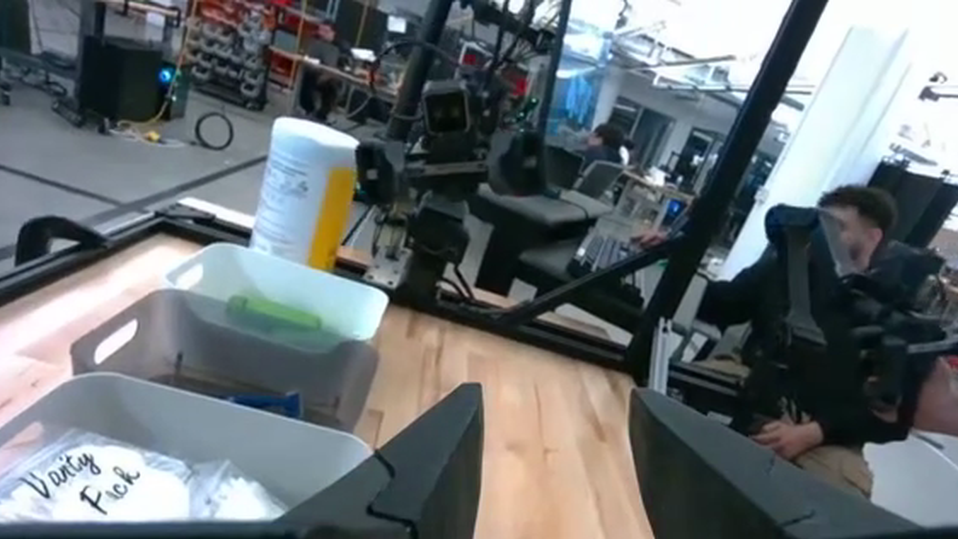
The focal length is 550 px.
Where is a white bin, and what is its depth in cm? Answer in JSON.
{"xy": [227, 272], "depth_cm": 58.8}
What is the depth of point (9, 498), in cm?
26.0
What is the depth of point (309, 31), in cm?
406.2
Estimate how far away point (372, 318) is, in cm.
57.8
